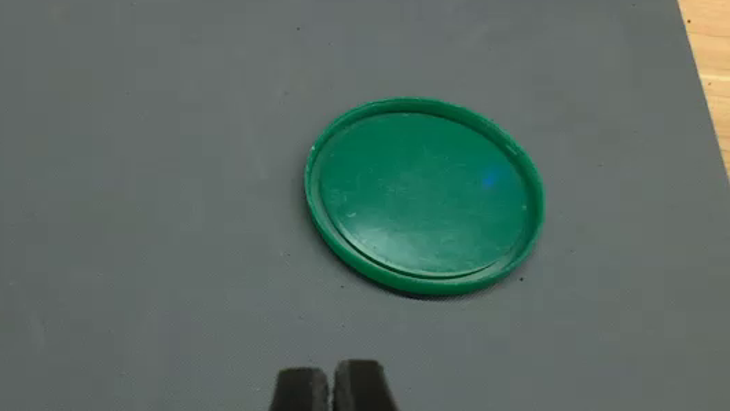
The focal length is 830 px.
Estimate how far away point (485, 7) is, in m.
0.370
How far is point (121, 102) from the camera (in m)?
0.327
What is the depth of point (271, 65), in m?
0.342
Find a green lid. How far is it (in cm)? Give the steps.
Location: (425, 197)
Endpoints: (307, 195), (542, 195)
Size in pixels = 542 − 307 = 235 px
Actual size ≈ 8.4 cm
Depth = focal length × actual size / size in pixels = 830 × 8.4 / 235 = 29.7 cm
